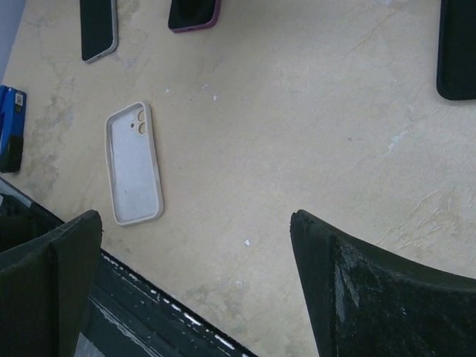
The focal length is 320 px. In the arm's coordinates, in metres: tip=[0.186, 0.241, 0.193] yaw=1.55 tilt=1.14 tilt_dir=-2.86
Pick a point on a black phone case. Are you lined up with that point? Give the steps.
Black phone case: pixel (472, 68)
Going straight down, the gripper lands at: (302, 225)
Error right in the picture ≈ 0.137 m
Error up in the picture ≈ 0.117 m
Picture right, in the arm's axes = (cos(yaw), sin(yaw)) = (cos(1.55), sin(1.55)) = (0.021, 1.000)
Picture up, in the arm's axes = (-sin(yaw), cos(yaw)) = (-1.000, 0.021)
Move = error right × picture right + error up × picture up = 0.137 × (0.021, 1.000) + 0.117 × (-1.000, 0.021) = (-0.114, 0.139) m
New position = tip + move = (0.186, 0.241) + (-0.114, 0.139) = (0.072, 0.380) m
Length of the move = √((-0.114)² + 0.139²) = 0.180 m
Lined up (within 0.02 m)? 0.180 ≥ 0.02, so no
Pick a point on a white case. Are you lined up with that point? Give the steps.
White case: pixel (131, 154)
Going straight down, the gripper lands at: (302, 225)
Error right in the picture ≈ -0.214 m
Error up in the picture ≈ 0.095 m
Picture right, in the arm's axes = (cos(yaw), sin(yaw)) = (cos(1.55), sin(1.55)) = (0.021, 1.000)
Picture up, in the arm's axes = (-sin(yaw), cos(yaw)) = (-1.000, 0.021)
Move = error right × picture right + error up × picture up = -0.214 × (0.021, 1.000) + 0.095 × (-1.000, 0.021) = (-0.099, -0.212) m
New position = tip + move = (0.186, 0.241) + (-0.099, -0.212) = (0.087, 0.029) m
Length of the move = √((-0.099)² + (-0.212)²) = 0.234 m
Lined up (within 0.02 m)? 0.234 ≥ 0.02, so no
